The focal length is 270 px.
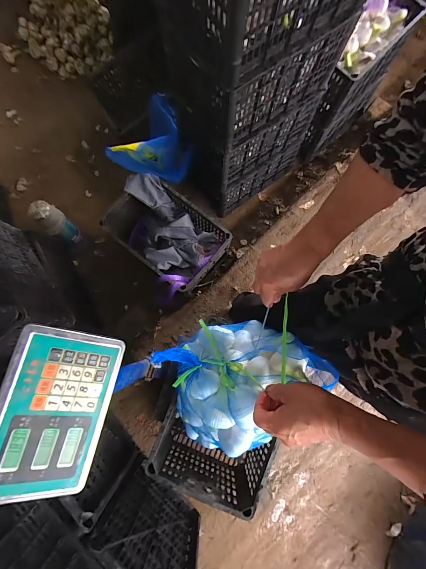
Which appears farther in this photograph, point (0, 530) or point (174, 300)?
point (174, 300)

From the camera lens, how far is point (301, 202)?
1.24 metres

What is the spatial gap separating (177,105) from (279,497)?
1.42 meters

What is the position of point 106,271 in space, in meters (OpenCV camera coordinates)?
(-0.487, -0.055, 1.246)

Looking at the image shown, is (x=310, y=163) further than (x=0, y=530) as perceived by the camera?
Yes

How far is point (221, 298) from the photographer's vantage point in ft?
3.64

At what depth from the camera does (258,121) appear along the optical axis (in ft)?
2.82

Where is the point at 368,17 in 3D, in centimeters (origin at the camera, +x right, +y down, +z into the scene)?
(59.2, -100.9, 103.7)

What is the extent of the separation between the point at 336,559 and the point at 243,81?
1.50 m

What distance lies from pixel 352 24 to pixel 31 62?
167.5 cm

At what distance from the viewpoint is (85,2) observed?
1.37m

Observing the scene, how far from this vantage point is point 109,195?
55.01 inches

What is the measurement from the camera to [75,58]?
1496 millimetres

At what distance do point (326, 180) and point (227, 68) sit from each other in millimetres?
823

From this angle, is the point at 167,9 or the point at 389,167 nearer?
the point at 389,167

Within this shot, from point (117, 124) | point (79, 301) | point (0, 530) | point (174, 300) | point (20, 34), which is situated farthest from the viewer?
point (20, 34)

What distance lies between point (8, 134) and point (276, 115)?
4.692 feet

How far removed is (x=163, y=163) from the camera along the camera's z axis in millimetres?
1152

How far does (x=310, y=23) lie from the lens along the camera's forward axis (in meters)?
0.66

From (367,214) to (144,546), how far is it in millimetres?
894

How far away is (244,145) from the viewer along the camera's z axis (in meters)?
0.92

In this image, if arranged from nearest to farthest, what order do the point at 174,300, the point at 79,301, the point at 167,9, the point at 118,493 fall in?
1. the point at 167,9
2. the point at 118,493
3. the point at 79,301
4. the point at 174,300

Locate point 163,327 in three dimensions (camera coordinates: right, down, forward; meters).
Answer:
(-0.203, 0.179, 1.111)
